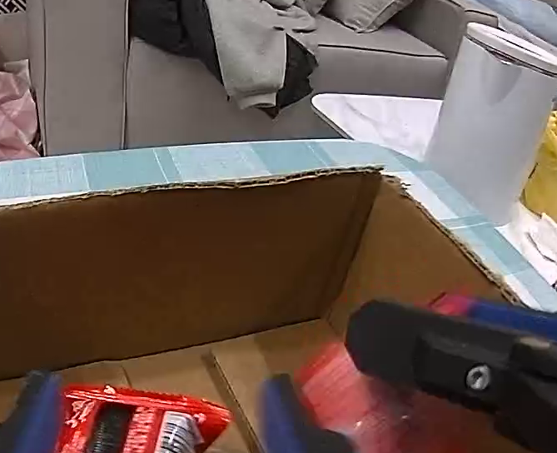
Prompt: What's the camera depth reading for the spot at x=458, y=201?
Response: About 49.4 centimetres.

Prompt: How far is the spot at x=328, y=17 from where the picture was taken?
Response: About 177.7 centimetres.

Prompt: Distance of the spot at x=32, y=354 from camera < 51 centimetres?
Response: Yes.

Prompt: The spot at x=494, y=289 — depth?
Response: About 21.1 centimetres.

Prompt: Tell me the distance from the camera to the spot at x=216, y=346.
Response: About 27.8 centimetres.

